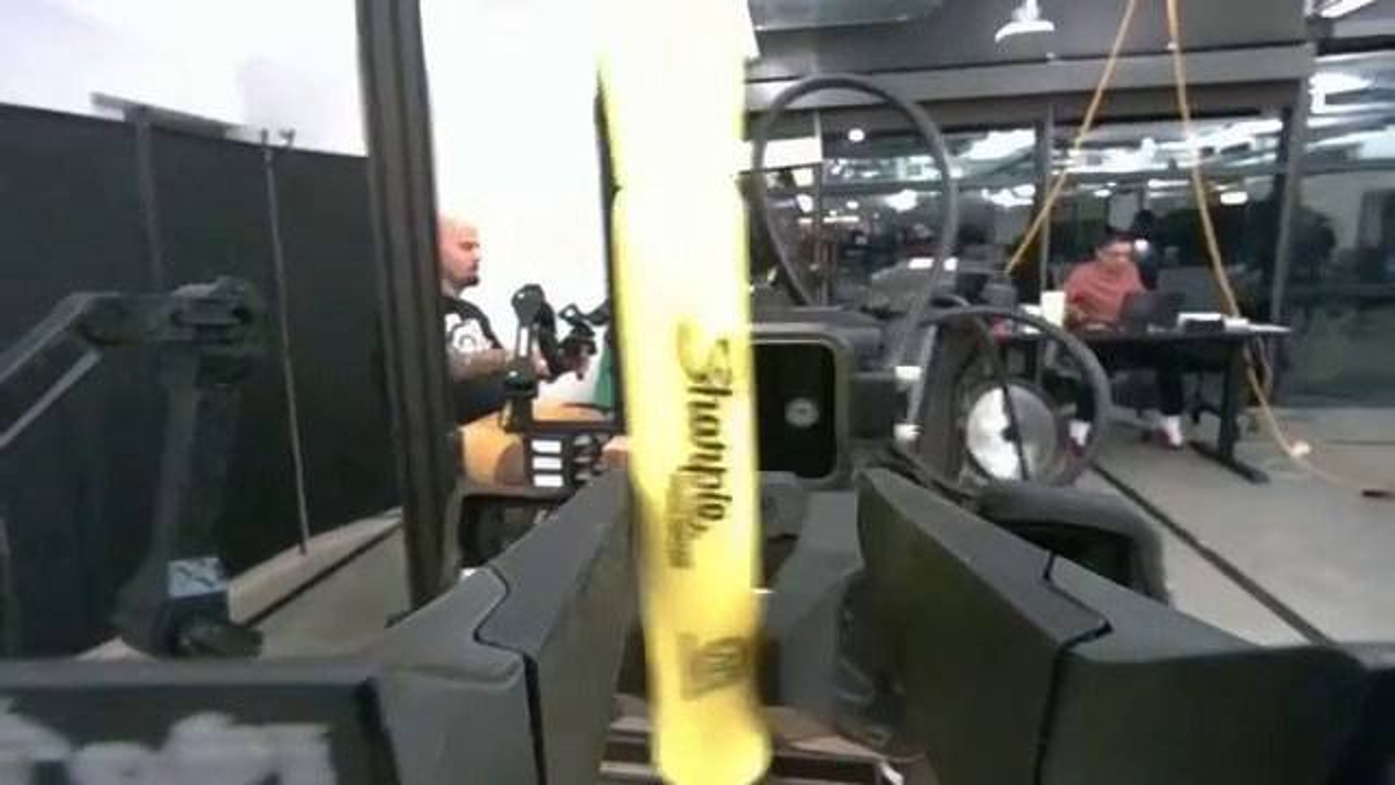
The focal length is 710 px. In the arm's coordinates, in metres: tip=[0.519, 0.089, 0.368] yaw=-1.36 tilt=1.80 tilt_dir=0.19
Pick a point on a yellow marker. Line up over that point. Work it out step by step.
Yellow marker: pixel (670, 40)
Where the gripper would land: (767, 611)
Offset right in the picture ~ -0.009 m
Offset up in the picture ~ -0.015 m, after correcting for the viewing angle (in raw pixels, the point is above the landing spot)
Picture right, in the arm's axes = (cos(yaw), sin(yaw)) = (cos(-1.36), sin(-1.36)) = (0.209, -0.978)
Picture up, in the arm's axes = (-sin(yaw), cos(yaw)) = (0.978, 0.209)
Move = offset right * picture right + offset up * picture up = -0.009 * (0.209, -0.978) + (-0.015) * (0.978, 0.209) = (-0.017, 0.006) m
Target = tip + move = (0.519, 0.089) + (-0.017, 0.006) = (0.502, 0.095) m
Length of the move = sqrt((-0.017)**2 + 0.006**2) = 0.018 m
Lined up before the move (within 0.02 m)? 0.018 < 0.02, so yes
